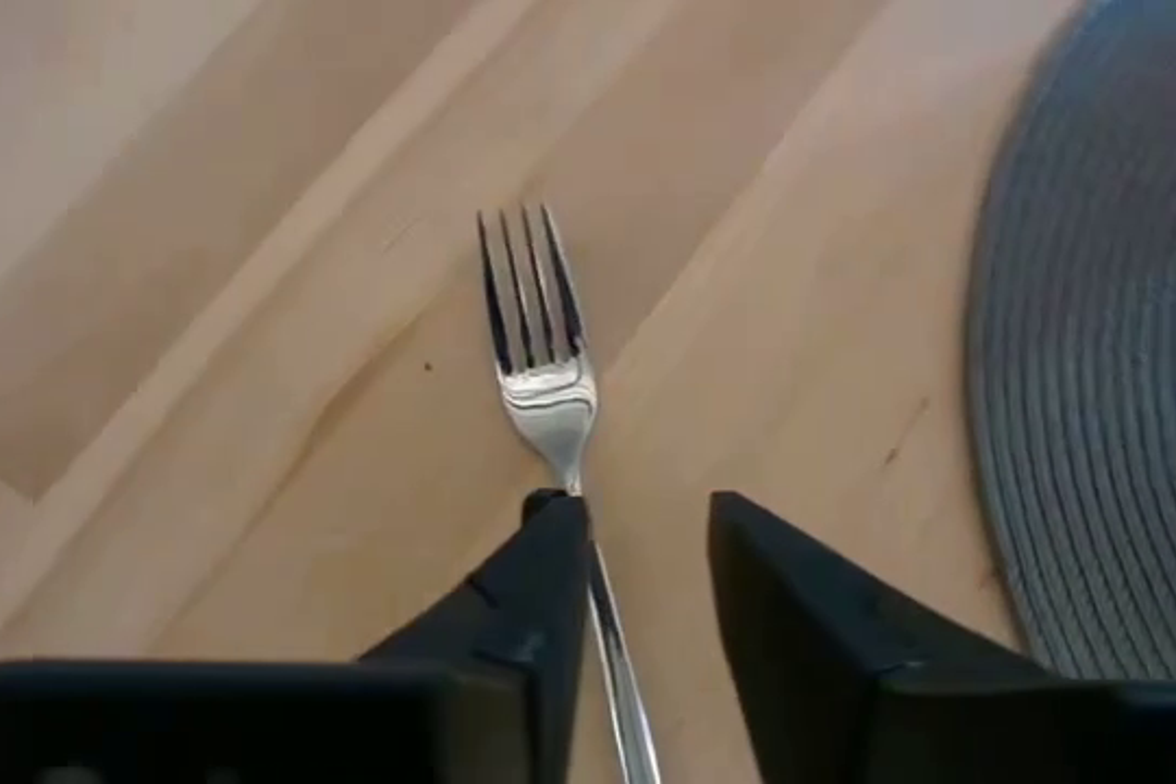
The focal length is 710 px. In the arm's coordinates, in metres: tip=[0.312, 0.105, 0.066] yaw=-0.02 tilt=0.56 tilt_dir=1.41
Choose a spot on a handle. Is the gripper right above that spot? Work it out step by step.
Handle: at (621, 682)
Where the gripper would land: (574, 532)
Error right in the image: about 0.011 m
Error up in the image: about -0.039 m
Image right, in the arm's axes = (cos(yaw), sin(yaw)) = (cos(-0.02), sin(-0.02)) = (1.000, -0.020)
Image up, in the arm's axes = (-sin(yaw), cos(yaw)) = (0.020, 1.000)
Move = error right * image right + error up * image up = 0.011 * (1.000, -0.020) + (-0.039) * (0.020, 1.000) = (0.010, -0.039) m
New position = tip + move = (0.312, 0.105) + (0.010, -0.039) = (0.322, 0.066) m
Length of the move = sqrt(0.010^2 + (-0.039)^2) = 0.040 m
Lined up (within 0.02 m)? 0.040 >= 0.02, so no
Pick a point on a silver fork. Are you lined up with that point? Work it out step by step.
Silver fork: at (543, 366)
Where the gripper would land: (574, 532)
Error right in the image: about -0.010 m
Error up in the image: about 0.044 m
Image right, in the arm's axes = (cos(yaw), sin(yaw)) = (cos(-0.02), sin(-0.02)) = (1.000, -0.020)
Image up, in the arm's axes = (-sin(yaw), cos(yaw)) = (0.020, 1.000)
Move = error right * image right + error up * image up = -0.010 * (1.000, -0.020) + 0.044 * (0.020, 1.000) = (-0.009, 0.044) m
New position = tip + move = (0.312, 0.105) + (-0.009, 0.044) = (0.303, 0.149) m
Length of the move = sqrt((-0.009)^2 + 0.044^2) = 0.045 m
Lined up (within 0.02 m)? 0.045 >= 0.02, so no
